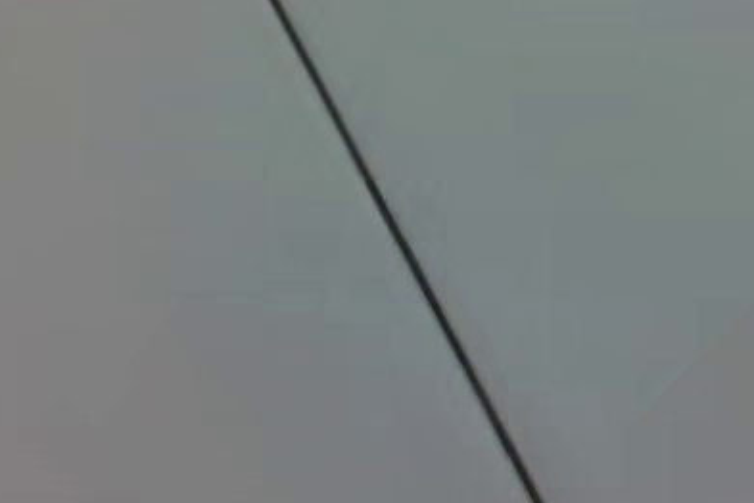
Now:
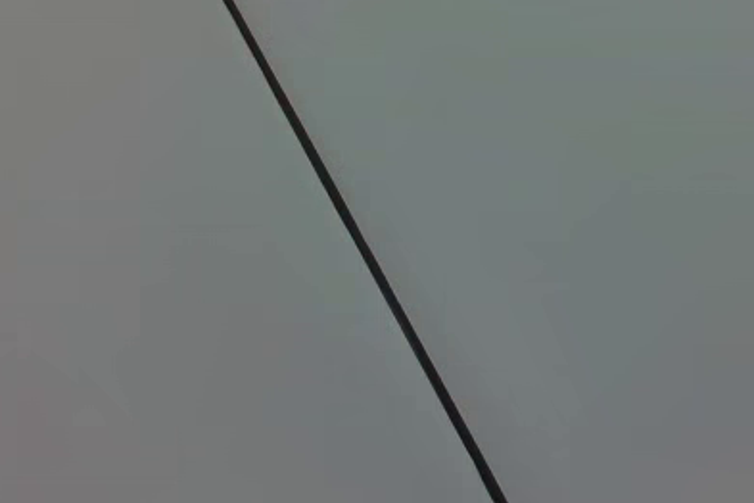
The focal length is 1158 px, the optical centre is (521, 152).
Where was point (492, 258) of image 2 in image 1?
[582, 356]
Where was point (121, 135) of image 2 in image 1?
[214, 222]
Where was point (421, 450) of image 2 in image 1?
out of view
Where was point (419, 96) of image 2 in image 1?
[508, 186]
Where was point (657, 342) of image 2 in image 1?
[753, 450]
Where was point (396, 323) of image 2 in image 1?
[484, 422]
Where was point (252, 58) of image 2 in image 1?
[343, 144]
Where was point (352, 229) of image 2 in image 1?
[440, 322]
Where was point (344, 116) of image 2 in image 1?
[433, 205]
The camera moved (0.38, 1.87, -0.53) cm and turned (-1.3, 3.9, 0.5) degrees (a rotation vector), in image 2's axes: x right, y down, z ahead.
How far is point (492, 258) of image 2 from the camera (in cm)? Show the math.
Same point in image 1: (582, 356)
Lens distortion: small
Corrected for the turn = (582, 356) rotated by (1.3, -3.9, -0.5) degrees = (505, 329)
Shift in y = 329 - 258 = 71 px
Pixels from centre = 329 - 152 = 177 px
Depth = (focal length * move down - pixels from centre * move ahead) / shift = (1158 * 1.87 - 177 * (-0.53)) / 71 = (2165.46 - (-93.81)) / 71 = 2259.27 / 71 = 31.8 cm
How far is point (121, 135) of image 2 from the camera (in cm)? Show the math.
Same point in image 1: (214, 222)
Lens distortion: small
Corrected for the turn = (214, 222) rotated by (1.3, -3.9, -0.5) degrees = (129, 200)
Shift in y = 200 - 135 = 65 px
Pixels from centre = 200 - 152 = 48 px
Depth = (focal length * move down - pixels from centre * move ahead) / shift = (1158 * 1.87 - 48 * (-0.53)) / 65 = (2165.46 - (-25.44)) / 65 = 2190.9 / 65 = 33.7 cm
